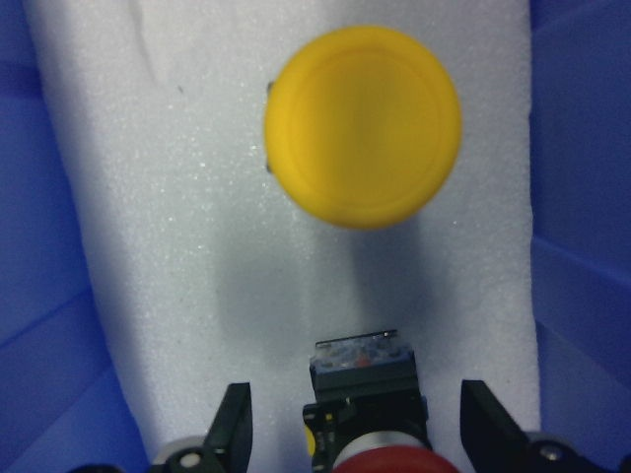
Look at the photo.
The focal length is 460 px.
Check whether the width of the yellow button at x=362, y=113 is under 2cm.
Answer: No
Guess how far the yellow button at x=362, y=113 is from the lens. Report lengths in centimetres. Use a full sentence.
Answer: The distance between the lens and the yellow button at x=362, y=113 is 8.5cm.
